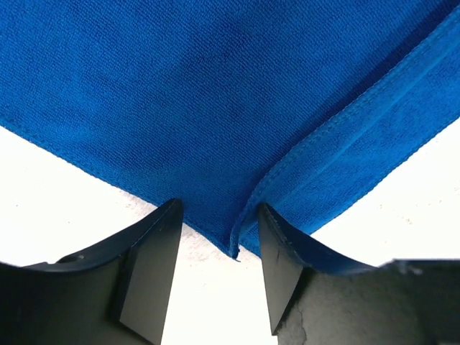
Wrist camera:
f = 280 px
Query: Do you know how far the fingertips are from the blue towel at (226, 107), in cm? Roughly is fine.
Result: 5 cm
